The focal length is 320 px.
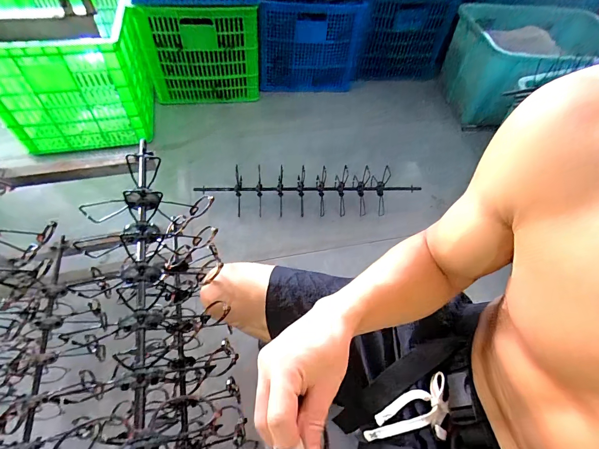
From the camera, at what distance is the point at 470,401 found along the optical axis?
36.7 centimetres

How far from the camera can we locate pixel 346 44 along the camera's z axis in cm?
200.6

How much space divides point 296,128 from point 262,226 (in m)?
0.996

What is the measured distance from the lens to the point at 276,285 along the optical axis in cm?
48.9

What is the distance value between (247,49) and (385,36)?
32.89 inches

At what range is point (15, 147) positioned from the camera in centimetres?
131.6

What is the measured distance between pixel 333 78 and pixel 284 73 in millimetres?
356

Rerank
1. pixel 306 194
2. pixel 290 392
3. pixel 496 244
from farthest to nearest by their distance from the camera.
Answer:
pixel 306 194
pixel 496 244
pixel 290 392

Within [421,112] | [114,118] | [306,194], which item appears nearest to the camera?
[306,194]

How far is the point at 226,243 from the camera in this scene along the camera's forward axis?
108.5 cm

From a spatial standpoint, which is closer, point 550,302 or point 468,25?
point 550,302

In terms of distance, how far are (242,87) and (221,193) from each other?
3.356ft

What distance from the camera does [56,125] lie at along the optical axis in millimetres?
1204

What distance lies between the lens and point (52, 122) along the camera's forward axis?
118.9 centimetres

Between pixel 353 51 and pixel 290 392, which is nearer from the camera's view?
pixel 290 392

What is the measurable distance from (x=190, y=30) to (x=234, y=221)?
3.632 ft

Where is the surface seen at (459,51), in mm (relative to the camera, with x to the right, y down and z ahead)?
(734, -794, 1470)

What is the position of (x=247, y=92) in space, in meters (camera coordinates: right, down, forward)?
(-0.313, -0.796, 1.932)

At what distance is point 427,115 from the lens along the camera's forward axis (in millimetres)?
1715

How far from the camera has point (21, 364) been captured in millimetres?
574

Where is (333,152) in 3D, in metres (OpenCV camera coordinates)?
(0.201, -0.430, 1.904)

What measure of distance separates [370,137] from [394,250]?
5.381 feet

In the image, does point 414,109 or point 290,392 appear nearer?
point 290,392
